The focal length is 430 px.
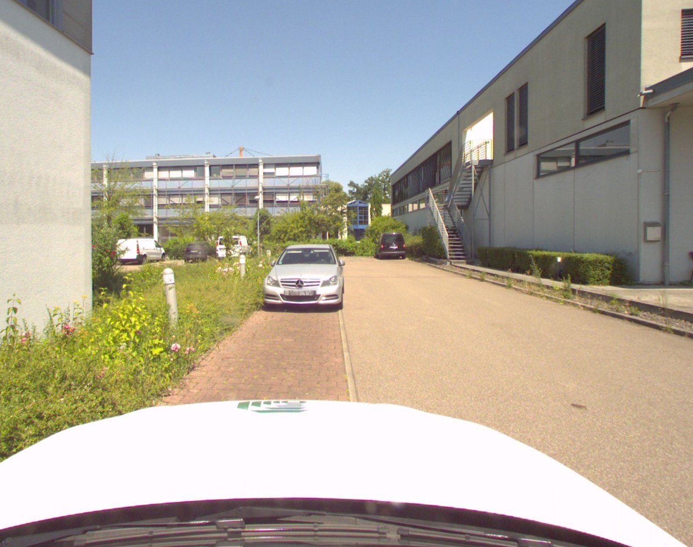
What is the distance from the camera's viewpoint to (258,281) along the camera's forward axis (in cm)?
1137

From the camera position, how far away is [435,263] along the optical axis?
2474 centimetres

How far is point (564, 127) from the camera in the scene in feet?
54.3

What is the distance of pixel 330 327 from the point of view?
772 cm

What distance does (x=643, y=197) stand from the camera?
13096 mm

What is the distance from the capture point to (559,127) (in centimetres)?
1684

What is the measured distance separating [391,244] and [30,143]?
79.4 feet

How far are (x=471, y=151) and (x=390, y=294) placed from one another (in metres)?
18.4

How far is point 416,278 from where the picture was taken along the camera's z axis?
57.2 feet

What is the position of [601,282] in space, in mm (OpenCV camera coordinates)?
(6729, 180, 13244)

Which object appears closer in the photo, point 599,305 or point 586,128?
point 599,305

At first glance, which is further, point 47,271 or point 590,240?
point 590,240

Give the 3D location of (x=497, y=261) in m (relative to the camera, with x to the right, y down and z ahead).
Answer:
(6.17, -0.59, 19.74)

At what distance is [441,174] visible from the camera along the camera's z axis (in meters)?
34.2

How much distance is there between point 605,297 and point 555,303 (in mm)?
952

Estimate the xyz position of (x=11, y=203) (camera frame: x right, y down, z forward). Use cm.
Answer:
(-653, -131, 717)

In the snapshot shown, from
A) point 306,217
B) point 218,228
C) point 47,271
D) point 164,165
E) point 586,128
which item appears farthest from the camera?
point 164,165

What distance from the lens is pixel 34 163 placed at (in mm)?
7736

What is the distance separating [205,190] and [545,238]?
116 ft

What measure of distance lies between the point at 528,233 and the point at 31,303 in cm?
1840

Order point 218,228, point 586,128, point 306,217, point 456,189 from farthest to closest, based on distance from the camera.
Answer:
point 218,228
point 306,217
point 456,189
point 586,128

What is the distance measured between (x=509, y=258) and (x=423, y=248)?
1056 centimetres

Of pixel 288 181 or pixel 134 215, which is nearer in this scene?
pixel 134 215
